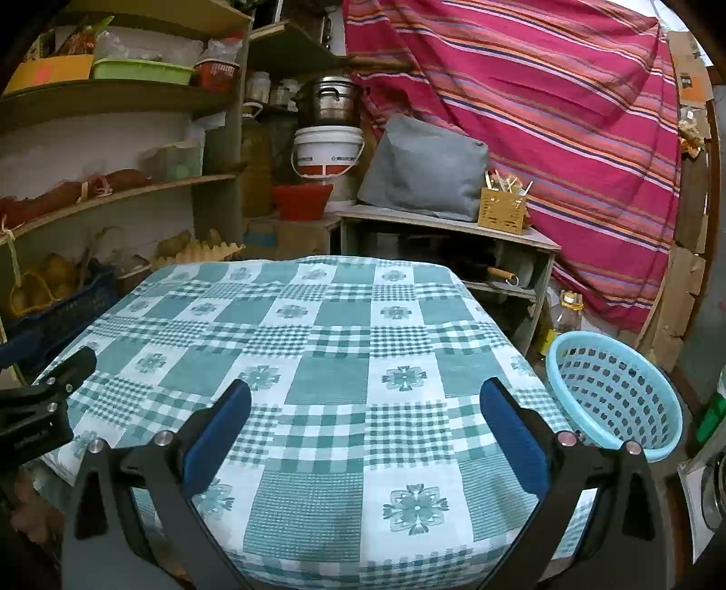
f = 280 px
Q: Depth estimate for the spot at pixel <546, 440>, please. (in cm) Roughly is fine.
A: 6
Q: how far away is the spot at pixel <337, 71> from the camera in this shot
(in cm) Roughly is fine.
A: 104
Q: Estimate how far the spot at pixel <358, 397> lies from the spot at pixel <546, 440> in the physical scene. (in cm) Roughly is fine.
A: 22
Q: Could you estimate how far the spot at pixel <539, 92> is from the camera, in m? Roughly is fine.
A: 0.79
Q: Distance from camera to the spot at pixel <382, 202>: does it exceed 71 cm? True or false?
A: true
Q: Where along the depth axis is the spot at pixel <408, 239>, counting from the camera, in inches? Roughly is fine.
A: 41
